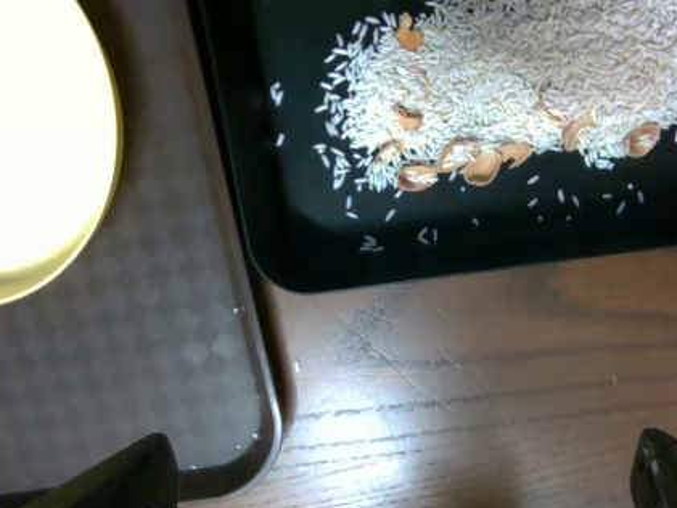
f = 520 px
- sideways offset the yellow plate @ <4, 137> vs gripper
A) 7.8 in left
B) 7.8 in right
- A) 7.8 in left
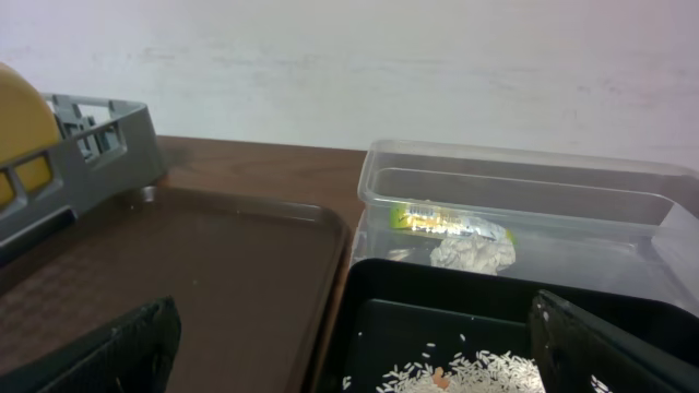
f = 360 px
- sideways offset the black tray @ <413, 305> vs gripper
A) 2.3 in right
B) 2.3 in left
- A) 2.3 in right
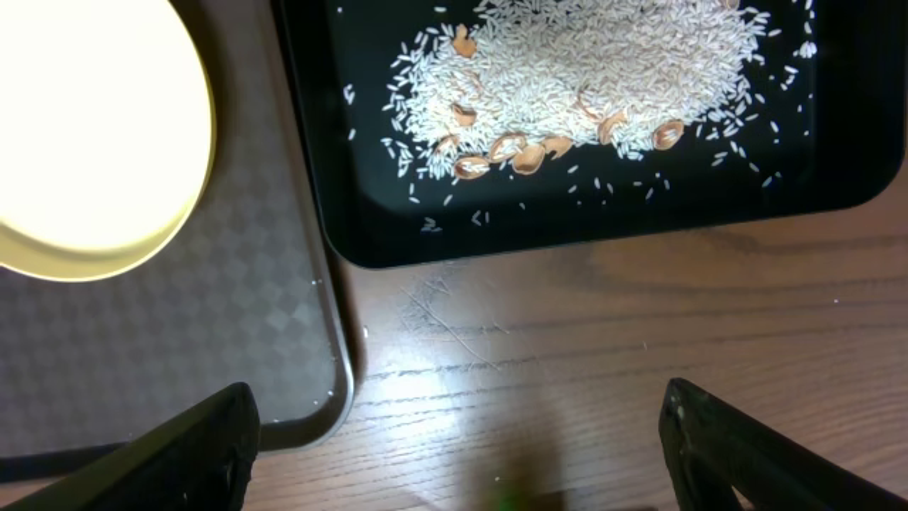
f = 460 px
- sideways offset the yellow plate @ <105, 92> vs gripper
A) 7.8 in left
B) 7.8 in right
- A) 7.8 in left
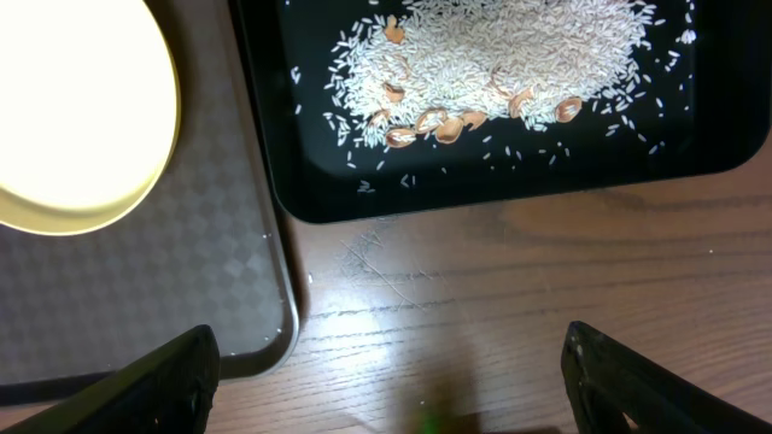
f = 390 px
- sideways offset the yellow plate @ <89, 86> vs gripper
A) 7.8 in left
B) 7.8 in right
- A) 7.8 in left
